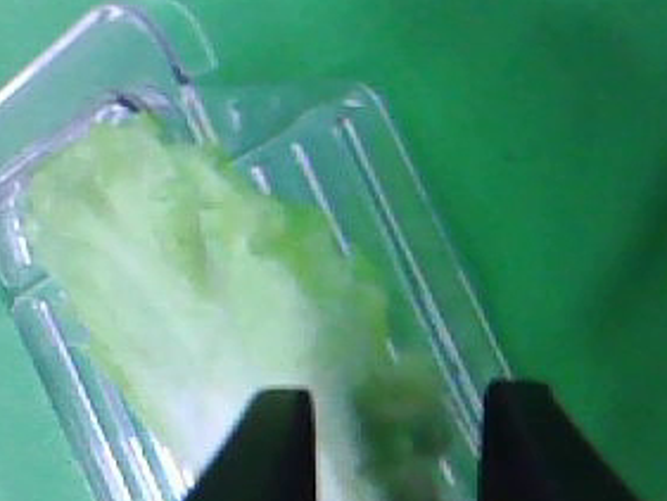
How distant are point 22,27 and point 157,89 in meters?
0.041

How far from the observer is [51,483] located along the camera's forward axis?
276mm

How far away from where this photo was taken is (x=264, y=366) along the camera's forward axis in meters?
0.130

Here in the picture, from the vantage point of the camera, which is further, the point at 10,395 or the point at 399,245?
the point at 10,395

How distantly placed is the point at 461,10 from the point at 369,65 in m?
0.020

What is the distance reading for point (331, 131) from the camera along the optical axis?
7.56 inches

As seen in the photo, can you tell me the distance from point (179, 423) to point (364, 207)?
2.40 inches

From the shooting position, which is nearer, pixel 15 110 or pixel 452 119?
pixel 452 119

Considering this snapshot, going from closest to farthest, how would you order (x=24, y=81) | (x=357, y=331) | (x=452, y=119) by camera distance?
(x=357, y=331) → (x=452, y=119) → (x=24, y=81)

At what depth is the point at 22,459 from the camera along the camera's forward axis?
28.1 cm

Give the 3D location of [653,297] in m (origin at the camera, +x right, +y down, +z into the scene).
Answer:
(0.045, 0.007, 0.164)

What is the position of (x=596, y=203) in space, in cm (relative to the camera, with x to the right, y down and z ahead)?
(3.8, -0.7, 16.5)

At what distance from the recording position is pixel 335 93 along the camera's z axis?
190 mm

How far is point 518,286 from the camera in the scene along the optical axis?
0.584ft

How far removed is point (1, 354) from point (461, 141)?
14.2 cm

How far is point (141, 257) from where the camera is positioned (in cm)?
13.8

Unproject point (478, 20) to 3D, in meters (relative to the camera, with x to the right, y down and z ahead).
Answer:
(0.021, -0.034, 0.169)

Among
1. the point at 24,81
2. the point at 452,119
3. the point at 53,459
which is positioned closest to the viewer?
the point at 452,119

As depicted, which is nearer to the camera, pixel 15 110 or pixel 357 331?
pixel 357 331

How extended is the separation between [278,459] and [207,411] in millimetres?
36

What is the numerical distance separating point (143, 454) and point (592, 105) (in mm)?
132

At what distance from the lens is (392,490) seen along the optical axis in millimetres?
124

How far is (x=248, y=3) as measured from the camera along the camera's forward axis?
0.197m
